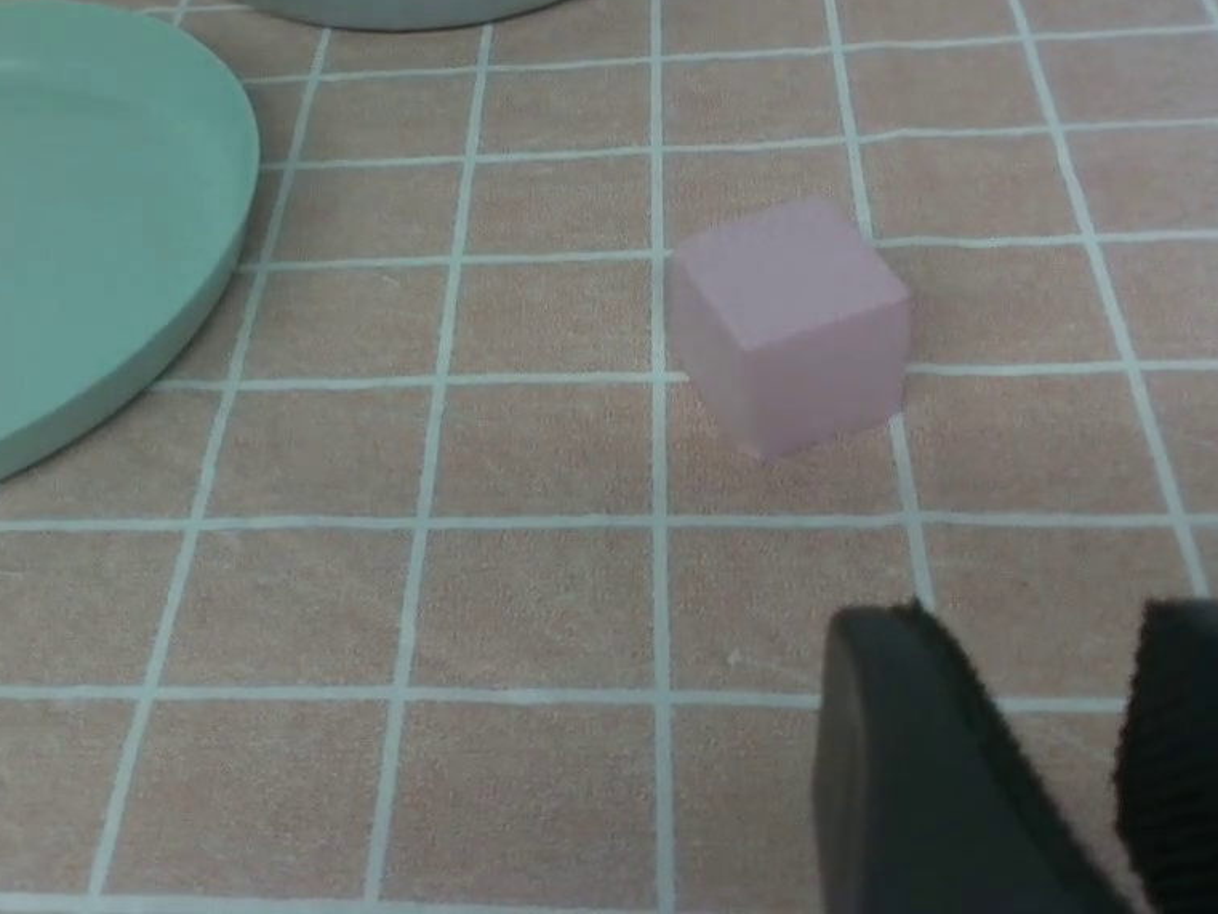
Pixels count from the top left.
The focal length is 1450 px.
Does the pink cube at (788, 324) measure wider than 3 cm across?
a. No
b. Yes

b

